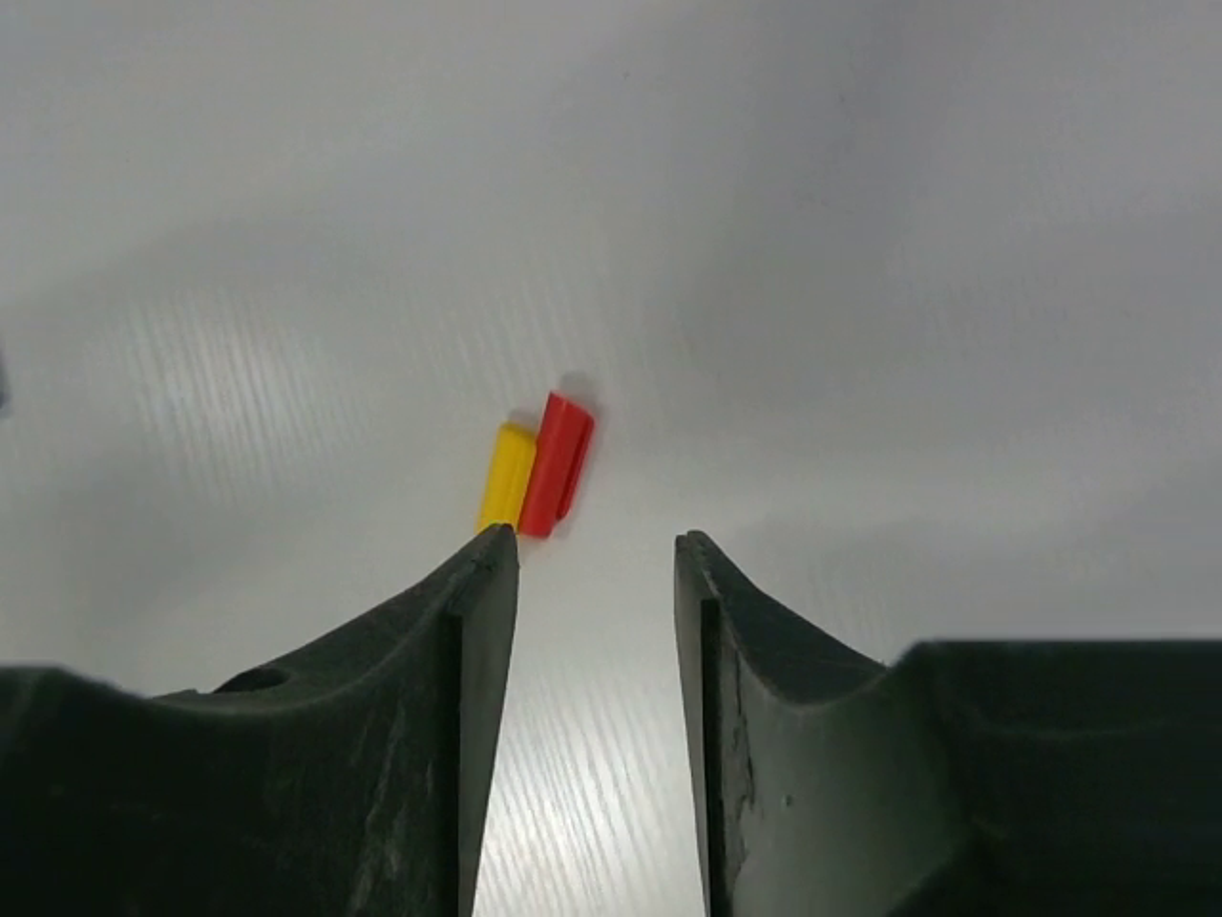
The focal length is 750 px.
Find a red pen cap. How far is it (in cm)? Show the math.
Location: (566, 430)
Endpoints: (537, 537), (574, 401)
Apparent size = √((574 − 537)² + (537 − 401)²) = 141 px
True size ≈ 4.1 cm
Distance = focal length × true size / apparent size = 750 × 4.1 / 141 = 21.8 cm
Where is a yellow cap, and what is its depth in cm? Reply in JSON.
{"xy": [516, 444], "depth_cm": 21.4}
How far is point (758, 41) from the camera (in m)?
0.210
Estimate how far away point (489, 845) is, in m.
0.230
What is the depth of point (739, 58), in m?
0.211
